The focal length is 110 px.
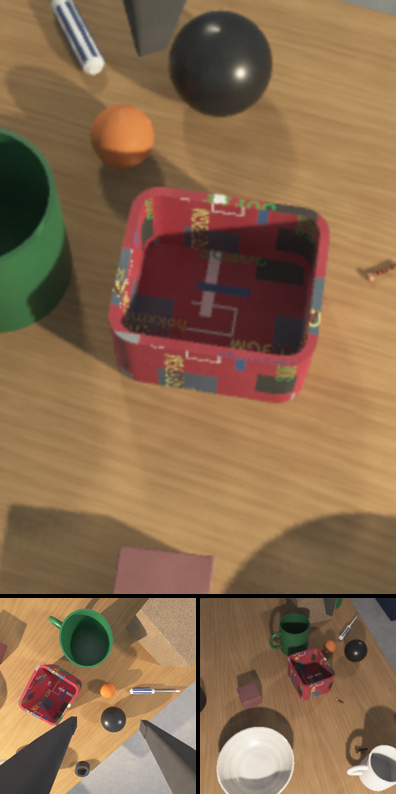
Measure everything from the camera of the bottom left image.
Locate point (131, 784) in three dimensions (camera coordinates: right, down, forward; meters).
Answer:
(0.421, 1.128, 1.396)

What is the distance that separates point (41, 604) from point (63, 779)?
51.8 cm

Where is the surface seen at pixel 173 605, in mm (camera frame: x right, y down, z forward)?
(115, -138, 166)

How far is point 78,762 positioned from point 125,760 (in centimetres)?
112.2

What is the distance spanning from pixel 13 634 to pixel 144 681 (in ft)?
1.113

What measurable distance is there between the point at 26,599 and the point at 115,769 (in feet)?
5.156

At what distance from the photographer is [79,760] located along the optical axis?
37.0cm

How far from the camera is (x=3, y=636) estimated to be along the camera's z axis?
10.31 inches

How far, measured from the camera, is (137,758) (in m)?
1.276

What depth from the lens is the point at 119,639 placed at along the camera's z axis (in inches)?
10.43

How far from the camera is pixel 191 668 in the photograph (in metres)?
0.286

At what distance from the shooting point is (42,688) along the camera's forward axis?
0.967 feet

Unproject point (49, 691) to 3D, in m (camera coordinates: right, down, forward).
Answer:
(-0.129, -0.013, 0.297)

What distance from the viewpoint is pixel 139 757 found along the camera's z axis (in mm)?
1274

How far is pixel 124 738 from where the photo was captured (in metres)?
0.347

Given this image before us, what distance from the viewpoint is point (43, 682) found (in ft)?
0.954

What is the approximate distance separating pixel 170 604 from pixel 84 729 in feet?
1.078
